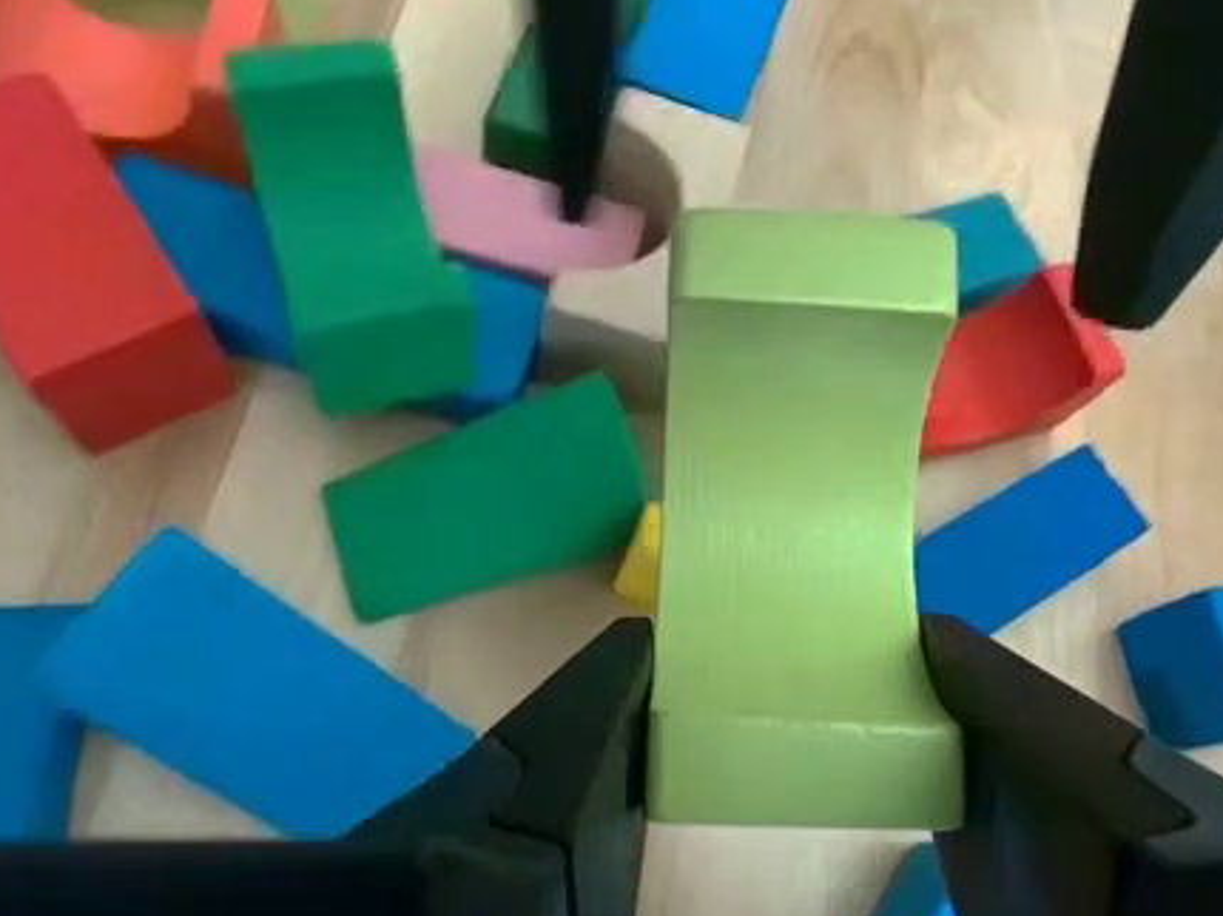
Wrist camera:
width (the light green arch block) - 2.8 centimetres.
the light green arch block major axis length - 5.9 centimetres.
the light green arch block z-depth - 10.3 centimetres.
